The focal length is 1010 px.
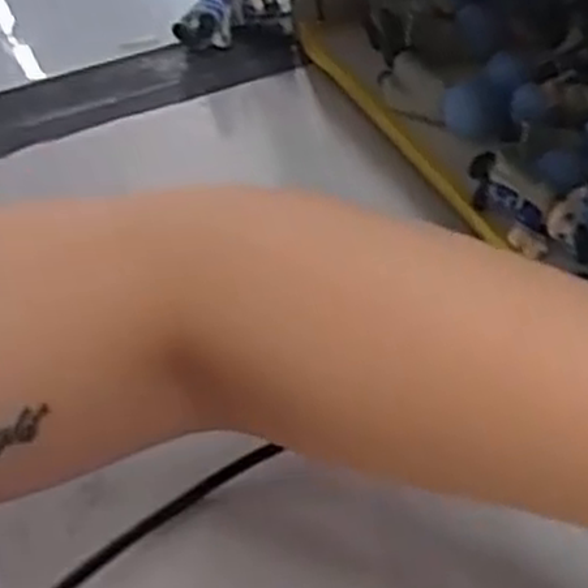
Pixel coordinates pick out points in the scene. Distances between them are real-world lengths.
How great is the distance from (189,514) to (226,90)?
0.258 meters

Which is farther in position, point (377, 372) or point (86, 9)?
point (86, 9)

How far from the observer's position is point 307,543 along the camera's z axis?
1.140 ft

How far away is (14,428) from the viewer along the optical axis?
0.819 feet

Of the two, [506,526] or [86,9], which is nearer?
[506,526]

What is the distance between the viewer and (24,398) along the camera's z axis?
0.827ft

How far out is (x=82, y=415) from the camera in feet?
0.857

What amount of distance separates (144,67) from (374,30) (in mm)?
132

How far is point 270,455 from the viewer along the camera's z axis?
14.36 inches

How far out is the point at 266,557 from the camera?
1.136 feet

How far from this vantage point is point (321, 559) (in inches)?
13.51

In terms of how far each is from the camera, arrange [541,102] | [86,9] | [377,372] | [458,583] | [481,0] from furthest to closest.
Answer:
[86,9], [481,0], [541,102], [458,583], [377,372]

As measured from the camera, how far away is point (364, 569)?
339 mm

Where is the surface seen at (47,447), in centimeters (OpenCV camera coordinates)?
(-6.1, 3.8, 26.3)

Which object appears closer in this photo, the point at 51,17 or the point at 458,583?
the point at 458,583

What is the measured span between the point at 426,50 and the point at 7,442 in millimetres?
335

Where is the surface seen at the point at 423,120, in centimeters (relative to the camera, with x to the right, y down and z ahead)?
(6.2, -8.4, 47.8)

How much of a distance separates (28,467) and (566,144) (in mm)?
272

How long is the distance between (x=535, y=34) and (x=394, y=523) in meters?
0.289

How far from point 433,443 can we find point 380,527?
0.113 m

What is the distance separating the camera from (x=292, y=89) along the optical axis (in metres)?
0.540

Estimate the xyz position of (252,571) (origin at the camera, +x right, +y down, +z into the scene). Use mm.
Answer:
(-13, 92, 344)

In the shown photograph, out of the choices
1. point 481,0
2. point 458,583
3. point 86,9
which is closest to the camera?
point 458,583
